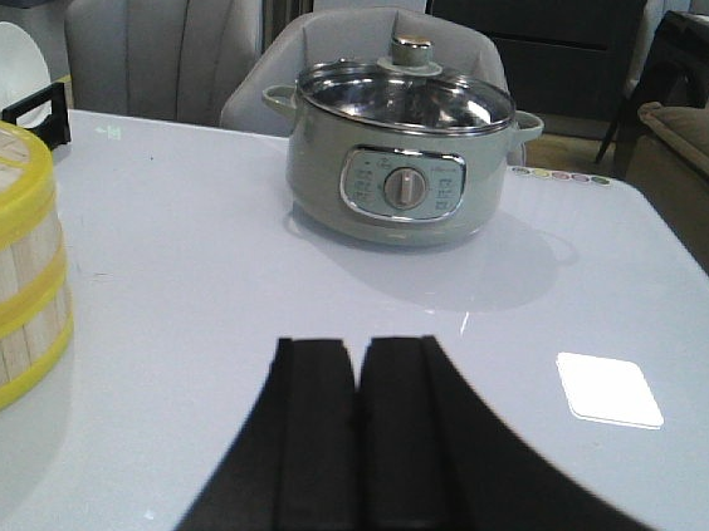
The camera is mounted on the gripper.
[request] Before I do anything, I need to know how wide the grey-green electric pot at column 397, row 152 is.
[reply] I'd say 26.5 cm.
